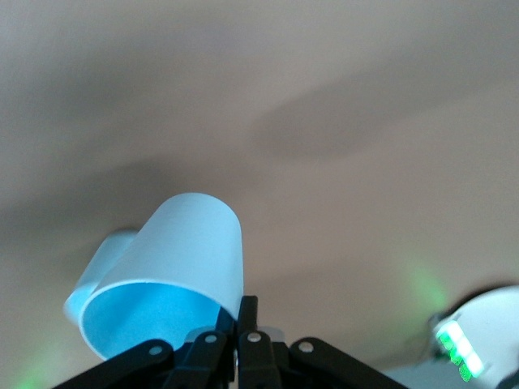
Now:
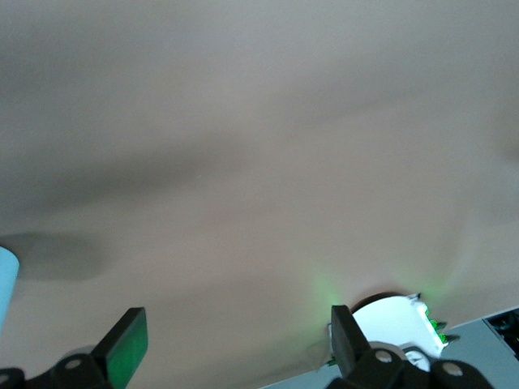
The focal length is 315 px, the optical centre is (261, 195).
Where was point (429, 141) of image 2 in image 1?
out of view
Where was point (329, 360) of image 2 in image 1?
[431, 357]
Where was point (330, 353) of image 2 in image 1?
[431, 350]
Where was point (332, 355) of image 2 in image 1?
[431, 350]
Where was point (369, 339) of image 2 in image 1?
[482, 335]
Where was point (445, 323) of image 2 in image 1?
out of view
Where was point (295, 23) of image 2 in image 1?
out of view
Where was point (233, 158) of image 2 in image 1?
[347, 144]
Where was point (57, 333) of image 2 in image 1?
hidden
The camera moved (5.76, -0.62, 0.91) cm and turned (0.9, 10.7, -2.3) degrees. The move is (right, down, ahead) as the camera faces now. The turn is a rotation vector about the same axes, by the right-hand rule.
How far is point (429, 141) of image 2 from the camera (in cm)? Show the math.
In image 1: out of view, so can't triangulate
Depth by eye: about 36.9 cm
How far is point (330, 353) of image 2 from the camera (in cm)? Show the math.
In image 1: (431, 350)
Lens distortion: small
With the camera's turn undone = (431, 350) rotated by (-0.9, -10.7, 2.3) degrees = (356, 349)
Shift in x = 356 - 330 = 26 px
Pixels from centre = 356 - 261 = 95 px
Depth = (focal length * move right - pixels from centre * move ahead) / shift = (315 * 5.76 - 95 * 0.91) / 26 = (1814.4 - 86.45) / 26 = 1727.95 / 26 = 66.5 cm
